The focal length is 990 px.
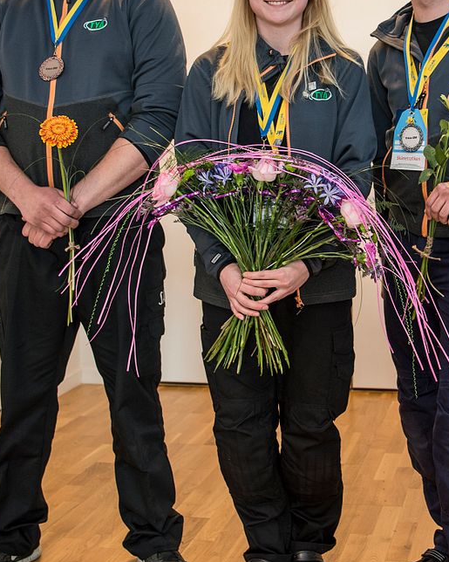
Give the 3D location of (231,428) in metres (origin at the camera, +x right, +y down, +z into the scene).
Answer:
(0.02, 0.41, 2.73)

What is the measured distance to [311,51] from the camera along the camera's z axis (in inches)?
103

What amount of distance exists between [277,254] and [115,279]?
0.61 m

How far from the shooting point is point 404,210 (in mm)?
2787

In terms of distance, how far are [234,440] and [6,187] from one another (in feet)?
3.21

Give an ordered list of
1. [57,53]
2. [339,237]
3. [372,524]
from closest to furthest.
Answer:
[339,237] < [57,53] < [372,524]

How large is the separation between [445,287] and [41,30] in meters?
1.39

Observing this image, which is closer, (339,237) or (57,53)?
(339,237)

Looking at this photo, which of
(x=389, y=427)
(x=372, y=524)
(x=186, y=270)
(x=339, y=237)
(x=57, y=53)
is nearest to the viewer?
(x=339, y=237)

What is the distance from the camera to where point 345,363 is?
271 cm

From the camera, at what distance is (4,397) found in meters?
2.98

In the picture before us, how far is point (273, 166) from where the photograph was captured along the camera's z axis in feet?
7.74

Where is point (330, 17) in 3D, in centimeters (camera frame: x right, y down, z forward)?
(29, -72, 268)

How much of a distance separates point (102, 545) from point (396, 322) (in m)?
1.25

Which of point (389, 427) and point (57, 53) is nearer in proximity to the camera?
point (57, 53)

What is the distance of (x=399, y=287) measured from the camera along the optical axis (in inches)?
108

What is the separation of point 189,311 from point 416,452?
2816 millimetres

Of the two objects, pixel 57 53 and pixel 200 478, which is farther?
pixel 200 478

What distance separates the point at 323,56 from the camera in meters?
2.61

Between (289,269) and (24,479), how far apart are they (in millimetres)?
1146

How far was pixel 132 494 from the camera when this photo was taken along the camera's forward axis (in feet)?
9.81

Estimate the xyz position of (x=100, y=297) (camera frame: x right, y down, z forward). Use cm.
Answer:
(-36, 5, 291)

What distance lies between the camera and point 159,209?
2.49m
